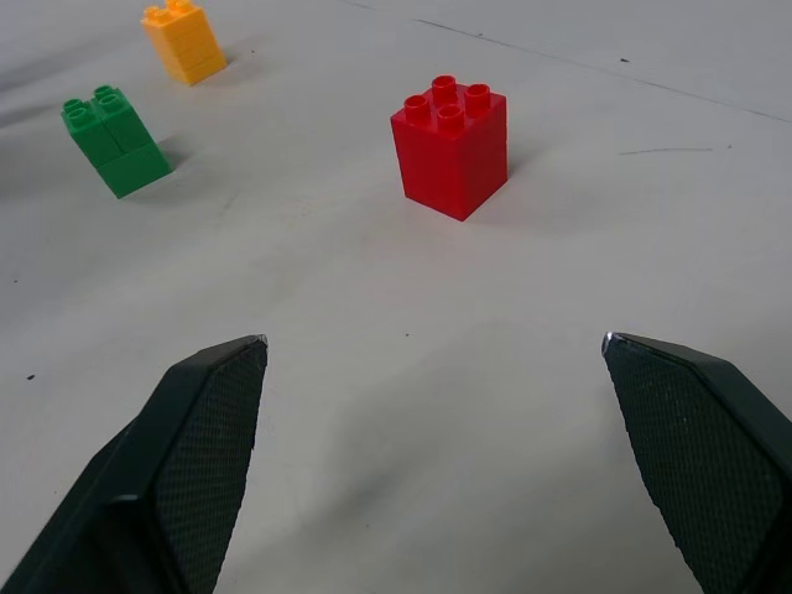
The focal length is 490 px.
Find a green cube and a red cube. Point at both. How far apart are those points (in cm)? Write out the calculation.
Green cube: pixel (141, 166), depth: about 22.7 cm
Red cube: pixel (449, 129), depth: about 16.1 cm
Offset in the image plane: about 13.7 cm
Depth offset = 22.7 - 16.1 = 6.6 cm
Straight-line distance = sqrt(offset in the image plane^2 + depth offset^2) = sqrt(13.7^2 + 6.6^2) = 15.2 cm
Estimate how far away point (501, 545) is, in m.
0.10
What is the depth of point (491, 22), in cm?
28.2
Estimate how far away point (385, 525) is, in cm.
11.2
